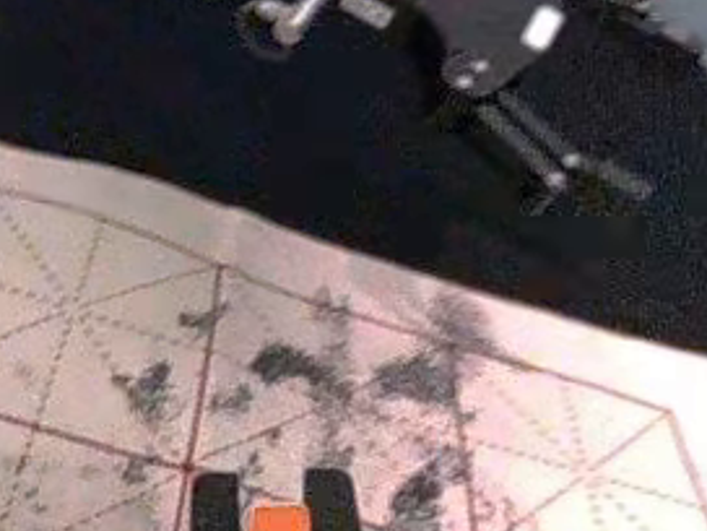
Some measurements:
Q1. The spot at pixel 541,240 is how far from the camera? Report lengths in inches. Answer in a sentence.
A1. The camera sees the spot at pixel 541,240 at a depth of 20.2 in.

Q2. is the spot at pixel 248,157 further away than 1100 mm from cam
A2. no

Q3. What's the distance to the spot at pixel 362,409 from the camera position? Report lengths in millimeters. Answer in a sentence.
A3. In camera coordinates, the spot at pixel 362,409 has a depth of 377 mm.

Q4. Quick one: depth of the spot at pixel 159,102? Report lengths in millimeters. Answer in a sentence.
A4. Seen from the camera, the spot at pixel 159,102 lies at a depth of 471 mm.

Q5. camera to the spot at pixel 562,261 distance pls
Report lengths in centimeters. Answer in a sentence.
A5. The z-distance from the camera to the spot at pixel 562,261 is 50.5 cm.

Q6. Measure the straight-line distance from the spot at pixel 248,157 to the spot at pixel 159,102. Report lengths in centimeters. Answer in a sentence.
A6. The 3D distance between the spot at pixel 248,157 and the spot at pixel 159,102 comes to 5.1 cm.

